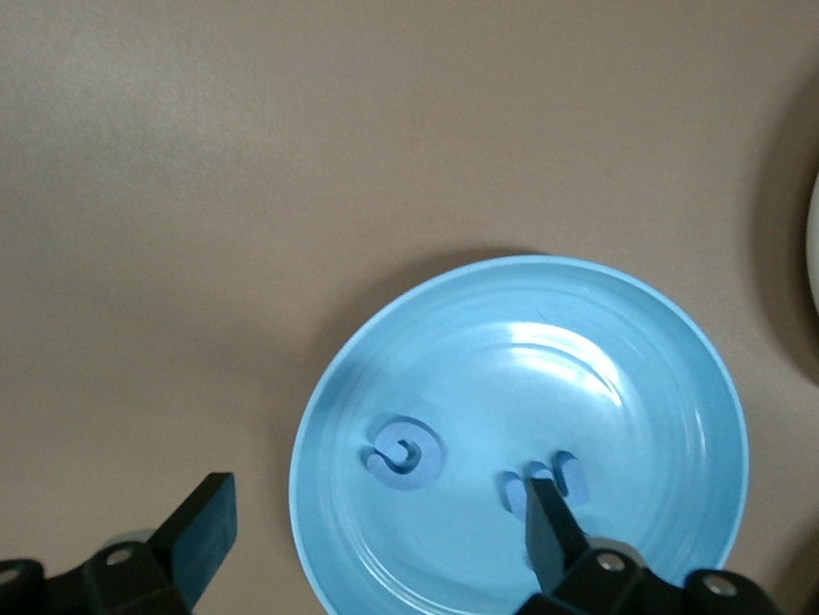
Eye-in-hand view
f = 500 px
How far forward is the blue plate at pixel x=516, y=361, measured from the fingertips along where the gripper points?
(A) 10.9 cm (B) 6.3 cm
(B) 6.3 cm
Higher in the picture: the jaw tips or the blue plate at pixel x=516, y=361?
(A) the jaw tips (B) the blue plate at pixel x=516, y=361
(B) the blue plate at pixel x=516, y=361
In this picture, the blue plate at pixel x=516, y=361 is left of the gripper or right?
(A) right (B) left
(A) right
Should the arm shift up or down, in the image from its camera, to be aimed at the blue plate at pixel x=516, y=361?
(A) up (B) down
(A) up
